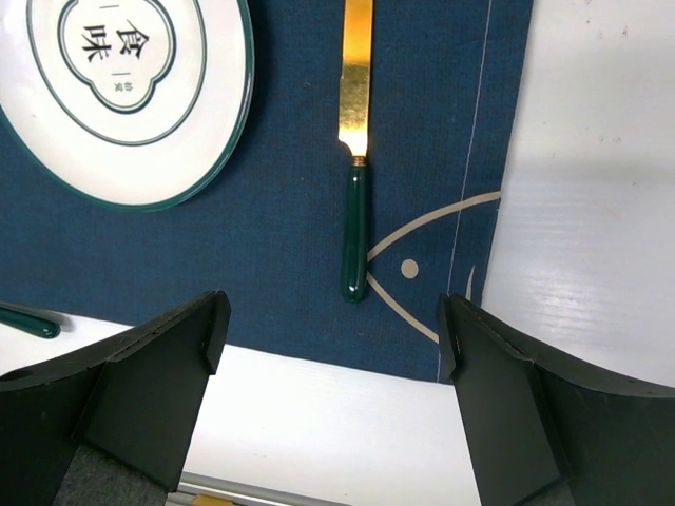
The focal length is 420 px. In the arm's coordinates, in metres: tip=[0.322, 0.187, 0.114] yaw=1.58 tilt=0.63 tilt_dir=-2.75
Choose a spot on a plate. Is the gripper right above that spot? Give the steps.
Plate: pixel (124, 94)
Going straight down, the gripper lands at: (381, 236)
Offset right in the image: about -0.156 m
Offset up in the image: about 0.079 m
Image right, in the arm's axes = (cos(yaw), sin(yaw)) = (cos(1.58), sin(1.58)) = (-0.009, 1.000)
Image up, in the arm's axes = (-sin(yaw), cos(yaw)) = (-1.000, -0.009)
Move = offset right * image right + offset up * image up = -0.156 * (-0.009, 1.000) + 0.079 * (-1.000, -0.009) = (-0.078, -0.157) m
Target = tip + move = (0.322, 0.187) + (-0.078, -0.157) = (0.244, 0.030) m
Length of the move = sqrt((-0.078)^2 + (-0.157)^2) = 0.175 m
Lined up (within 0.02 m)? 0.175 >= 0.02, so no
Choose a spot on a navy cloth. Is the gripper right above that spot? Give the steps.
Navy cloth: pixel (258, 237)
Going straight down, the gripper lands at: (381, 236)
Offset right in the image: about -0.076 m
Offset up in the image: about -0.006 m
Image right, in the arm's axes = (cos(yaw), sin(yaw)) = (cos(1.58), sin(1.58)) = (-0.009, 1.000)
Image up, in the arm's axes = (-sin(yaw), cos(yaw)) = (-1.000, -0.009)
Move = offset right * image right + offset up * image up = -0.076 * (-0.009, 1.000) + (-0.006) * (-1.000, -0.009) = (0.007, -0.076) m
Target = tip + move = (0.322, 0.187) + (0.007, -0.076) = (0.329, 0.111) m
Length of the move = sqrt(0.007^2 + (-0.076)^2) = 0.076 m
Lined up (within 0.02 m)? 0.076 >= 0.02, so no
